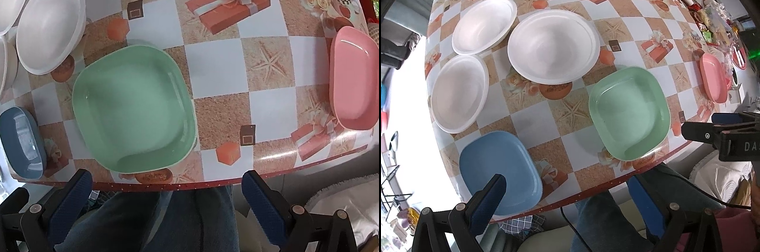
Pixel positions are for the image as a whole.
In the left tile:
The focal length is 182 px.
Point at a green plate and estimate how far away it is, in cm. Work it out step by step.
Location: (133, 109)
Edge pixels: (113, 52), (154, 170)
Apparent size = √((154 - 113)² + (170 - 52)²) = 125 px
Physical size ≈ 15.1 cm
Depth = focal length · physical size / apparent size = 182 · 15.1 / 125 = 22.0 cm
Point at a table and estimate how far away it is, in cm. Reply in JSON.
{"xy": [223, 60], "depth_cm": 19.4}
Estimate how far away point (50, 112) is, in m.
0.262
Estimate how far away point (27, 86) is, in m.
0.262
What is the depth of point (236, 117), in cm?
20.8
